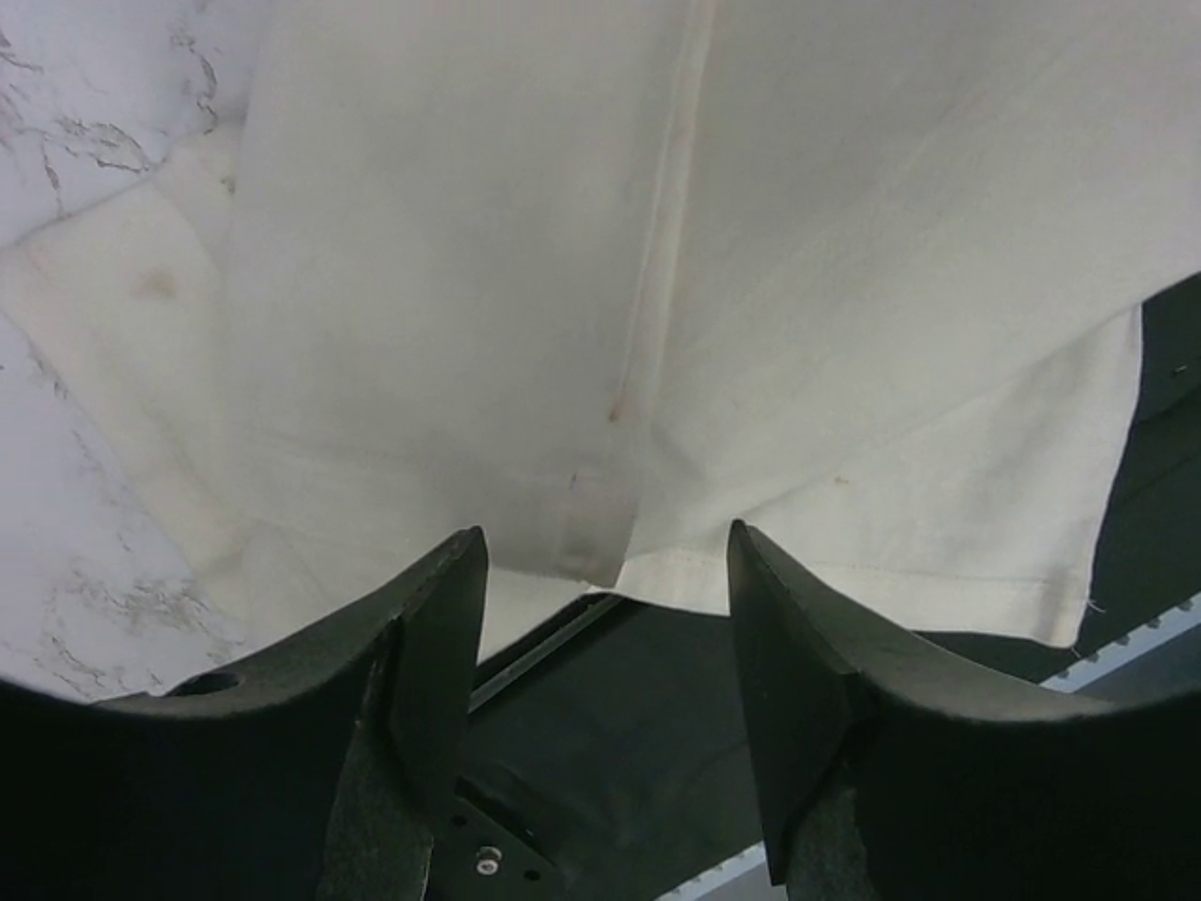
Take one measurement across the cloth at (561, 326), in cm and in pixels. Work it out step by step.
True size ~ 31.1 cm
Opposite edges: (25, 326), (1136, 326)
Size in the image = 1136 - 25 = 1111 px
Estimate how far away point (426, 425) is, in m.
0.193
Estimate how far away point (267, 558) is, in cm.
23.9
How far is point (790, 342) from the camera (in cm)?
16.2
